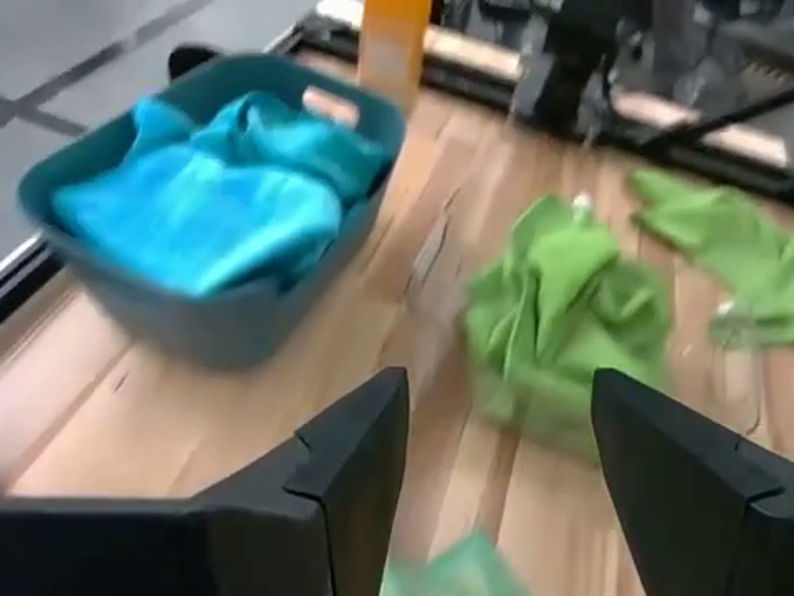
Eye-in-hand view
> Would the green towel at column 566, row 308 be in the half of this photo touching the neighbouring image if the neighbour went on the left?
no
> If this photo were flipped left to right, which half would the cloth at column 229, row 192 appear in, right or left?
right
